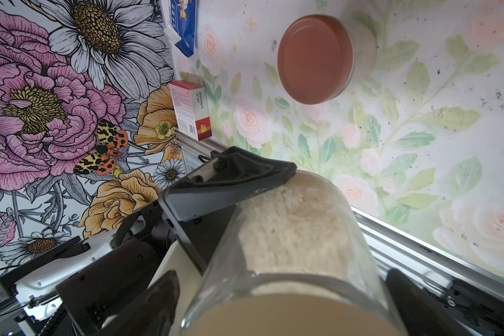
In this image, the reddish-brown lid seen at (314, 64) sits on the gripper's right.
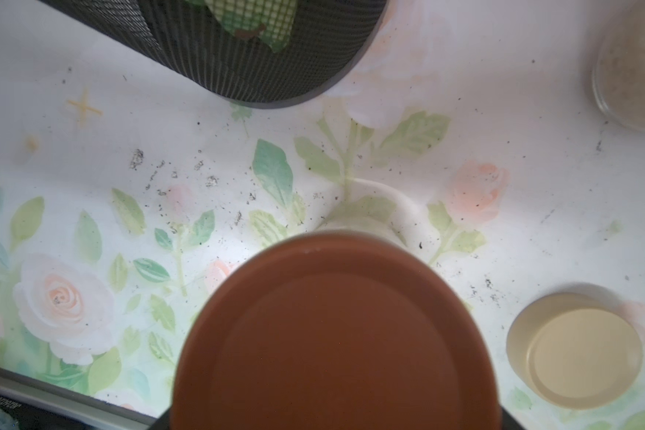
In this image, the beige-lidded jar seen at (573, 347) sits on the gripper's right.
